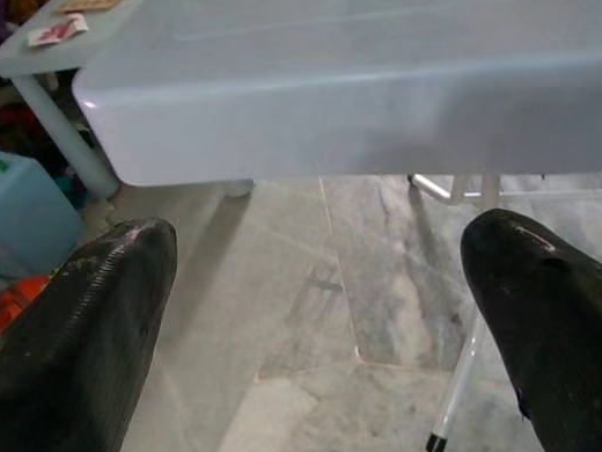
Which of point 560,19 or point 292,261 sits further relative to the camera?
point 292,261

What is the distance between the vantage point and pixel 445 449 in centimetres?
71.6

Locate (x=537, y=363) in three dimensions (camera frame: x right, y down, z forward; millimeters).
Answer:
(38, 22, 76)

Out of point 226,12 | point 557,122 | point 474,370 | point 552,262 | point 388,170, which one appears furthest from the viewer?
point 474,370

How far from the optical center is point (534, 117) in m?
0.134

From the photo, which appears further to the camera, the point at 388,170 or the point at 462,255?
the point at 388,170

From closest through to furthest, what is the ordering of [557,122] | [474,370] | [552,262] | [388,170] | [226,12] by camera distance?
[552,262], [557,122], [388,170], [226,12], [474,370]

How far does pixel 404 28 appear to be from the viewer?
0.514 ft

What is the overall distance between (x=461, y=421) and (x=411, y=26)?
72.0 cm

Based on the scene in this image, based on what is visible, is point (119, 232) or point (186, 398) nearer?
point (119, 232)

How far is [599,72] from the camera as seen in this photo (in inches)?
4.89

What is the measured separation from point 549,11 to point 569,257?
10.8cm

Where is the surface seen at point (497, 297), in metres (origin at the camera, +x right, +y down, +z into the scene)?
(0.036, 0.013, 0.087)

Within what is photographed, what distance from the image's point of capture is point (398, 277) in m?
0.909

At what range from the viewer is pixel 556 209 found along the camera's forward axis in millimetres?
927

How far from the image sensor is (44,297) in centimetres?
6.7

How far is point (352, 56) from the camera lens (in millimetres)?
151

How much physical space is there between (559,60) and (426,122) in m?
0.038

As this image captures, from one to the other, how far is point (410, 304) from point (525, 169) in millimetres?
755

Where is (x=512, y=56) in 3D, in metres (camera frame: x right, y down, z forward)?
(0.060, -0.048, 0.133)

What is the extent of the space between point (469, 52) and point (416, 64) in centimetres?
1.6

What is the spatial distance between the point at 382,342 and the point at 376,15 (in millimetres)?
739

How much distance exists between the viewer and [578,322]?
66 millimetres
